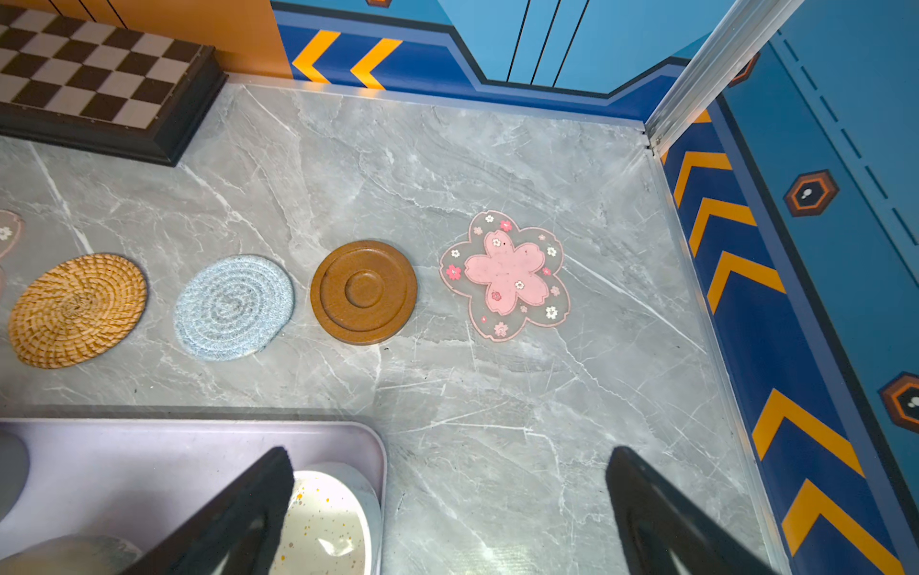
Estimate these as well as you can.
[INFO] lateral gap from the fingertips to the tray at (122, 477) (centimetres): left 26.9
[INFO] the pink-flower coaster at (502, 268) distance from viewpoint (centimetres): 38.2
[INFO] the wooden disc at (365, 284) distance (gripper tips) (centimetres): 27.6
[INFO] hand lateral shift for the pink-flower coaster at (502, 268) (centimetres): right 6.0
[INFO] wrist image vertical delta from the tool axis to the tray (centimetres): down 16.5
[INFO] the tray forward separation from the gripper tips along the gripper's axis (centimetres): 10.4
[INFO] side offset from the jaws to the rattan coaster at (78, 310) (centimetres): left 35.8
[INFO] tool tip to the rattan coaster at (78, 310) along axis (centimetres): 19.8
